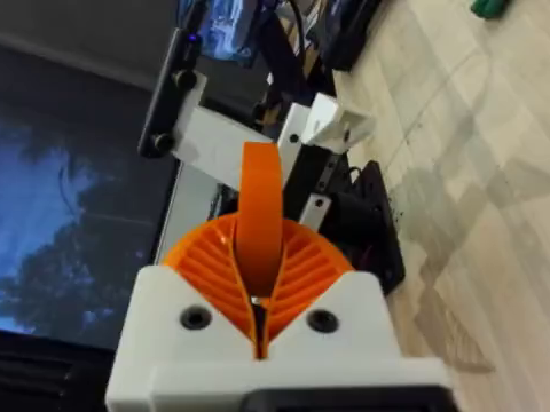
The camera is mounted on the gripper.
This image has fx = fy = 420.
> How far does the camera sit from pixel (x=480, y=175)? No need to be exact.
Estimated at 413mm.
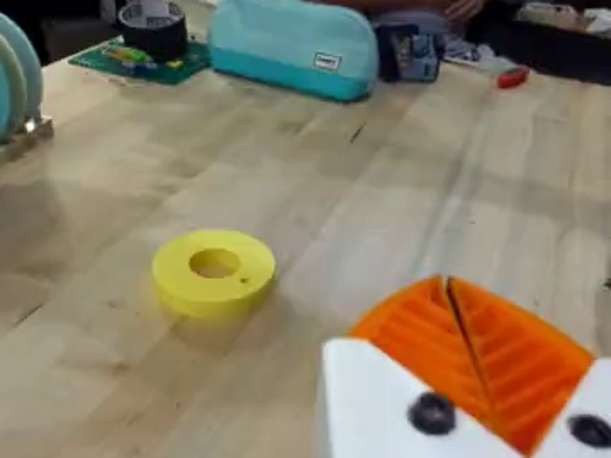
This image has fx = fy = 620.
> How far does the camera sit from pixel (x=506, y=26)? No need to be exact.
Estimated at 1084mm.
